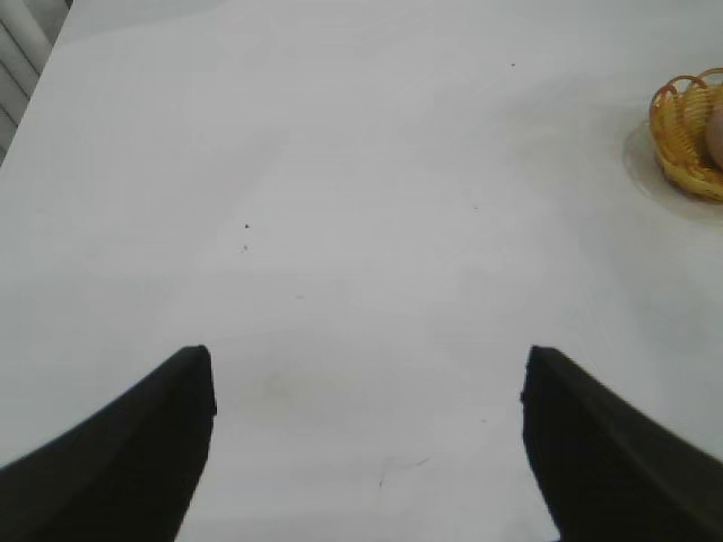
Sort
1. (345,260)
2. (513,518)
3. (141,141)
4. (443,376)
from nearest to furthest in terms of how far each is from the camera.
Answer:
(513,518) < (443,376) < (345,260) < (141,141)

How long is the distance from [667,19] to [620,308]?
1.135 ft

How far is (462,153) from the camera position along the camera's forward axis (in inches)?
18.32

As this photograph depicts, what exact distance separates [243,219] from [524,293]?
8.08 inches

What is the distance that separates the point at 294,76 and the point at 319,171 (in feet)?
0.39

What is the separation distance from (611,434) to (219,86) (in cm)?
48.9

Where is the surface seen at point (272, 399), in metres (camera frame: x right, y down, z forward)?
(-0.057, 0.085, 0.347)

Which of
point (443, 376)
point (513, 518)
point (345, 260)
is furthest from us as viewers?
point (345, 260)

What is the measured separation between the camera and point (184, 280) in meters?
0.40

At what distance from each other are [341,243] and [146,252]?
0.14m

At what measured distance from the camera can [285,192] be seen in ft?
1.45

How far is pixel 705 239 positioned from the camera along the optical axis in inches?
16.27

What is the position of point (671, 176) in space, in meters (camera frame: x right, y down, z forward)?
(0.218, -0.057, 0.424)

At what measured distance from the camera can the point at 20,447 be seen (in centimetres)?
33.1

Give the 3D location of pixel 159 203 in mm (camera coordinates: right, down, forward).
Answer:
(-155, -39, 435)

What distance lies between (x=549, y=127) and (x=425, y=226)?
0.490ft

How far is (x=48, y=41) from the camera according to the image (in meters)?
0.62

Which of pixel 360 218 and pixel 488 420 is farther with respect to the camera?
pixel 360 218

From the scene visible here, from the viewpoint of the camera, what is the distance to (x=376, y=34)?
55.5cm

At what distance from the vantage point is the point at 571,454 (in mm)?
99

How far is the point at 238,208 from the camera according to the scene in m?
0.43

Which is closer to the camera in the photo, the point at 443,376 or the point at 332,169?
the point at 443,376

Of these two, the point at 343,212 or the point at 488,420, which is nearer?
the point at 488,420
